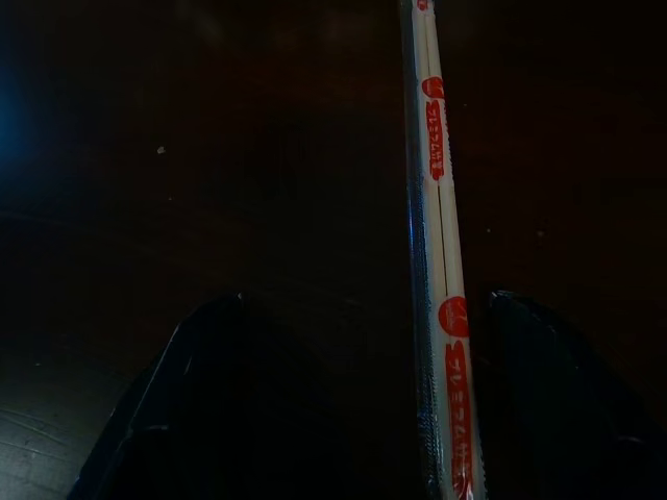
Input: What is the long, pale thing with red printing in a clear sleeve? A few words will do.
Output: Wrapped disposable wooden chopsticks
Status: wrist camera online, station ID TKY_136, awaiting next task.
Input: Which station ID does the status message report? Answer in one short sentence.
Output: The station ID is TKY_136.
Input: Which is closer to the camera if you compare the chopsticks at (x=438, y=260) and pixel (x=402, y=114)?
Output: the chopsticks at (x=438, y=260)
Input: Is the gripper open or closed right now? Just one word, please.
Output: Open
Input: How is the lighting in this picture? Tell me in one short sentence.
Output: The photo is very dark and dimly lit.
